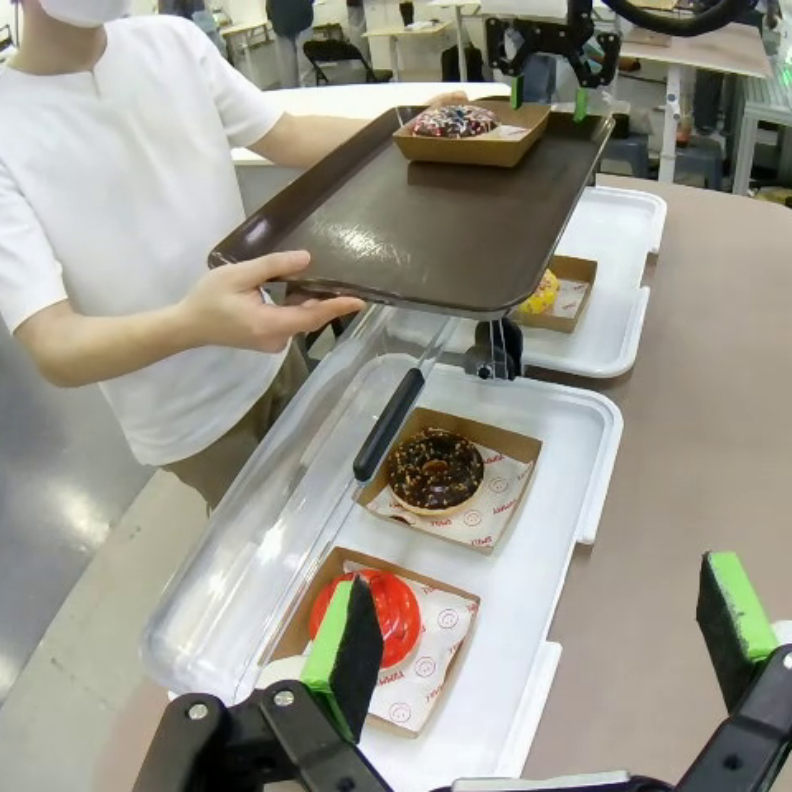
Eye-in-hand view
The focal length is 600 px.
To bring the brown cardboard box at 556,322 to the horizontal middle of the image, push it to the left.
The horizontal direction the brown cardboard box at 556,322 must move in the image to reach the tray at 398,231 is left.
The chocolate donut at 436,469, when compared with the brown cardboard box at 556,322 in the photo, sits on the left.
The answer for where the tray at 398,231 is vertically in the image relative to the chocolate donut at 436,469 is up.
